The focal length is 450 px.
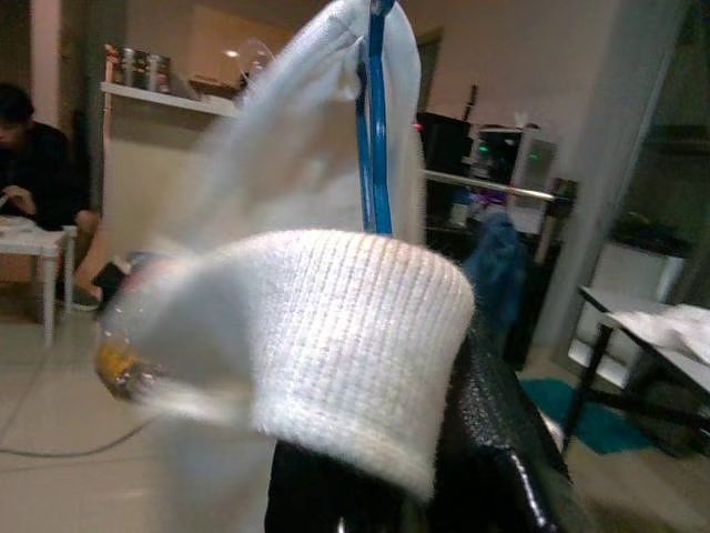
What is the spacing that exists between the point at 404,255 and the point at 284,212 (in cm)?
8.3

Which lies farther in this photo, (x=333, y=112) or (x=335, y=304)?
(x=333, y=112)

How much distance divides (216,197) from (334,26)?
0.189 feet

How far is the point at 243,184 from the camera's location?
133 millimetres

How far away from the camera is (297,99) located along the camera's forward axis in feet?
0.40

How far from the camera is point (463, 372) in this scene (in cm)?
6.3

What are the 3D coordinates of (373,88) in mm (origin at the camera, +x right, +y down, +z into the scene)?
(4, -42, 109)

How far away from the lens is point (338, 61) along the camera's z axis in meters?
0.12

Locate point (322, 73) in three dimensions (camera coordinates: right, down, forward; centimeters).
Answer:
(-0.9, -5.0, 12.0)

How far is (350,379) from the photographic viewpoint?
0.06 m

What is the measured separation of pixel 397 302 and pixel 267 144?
8.7 cm

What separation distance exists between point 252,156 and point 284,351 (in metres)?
0.09

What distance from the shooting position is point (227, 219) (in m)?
0.13

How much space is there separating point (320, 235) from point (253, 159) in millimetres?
77

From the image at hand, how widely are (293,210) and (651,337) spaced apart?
821 mm

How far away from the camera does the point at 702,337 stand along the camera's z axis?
0.74 m

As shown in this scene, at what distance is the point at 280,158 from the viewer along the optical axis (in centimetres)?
13.2

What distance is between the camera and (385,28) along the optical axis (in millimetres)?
113

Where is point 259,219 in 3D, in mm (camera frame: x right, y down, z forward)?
(-29, -13, 135)
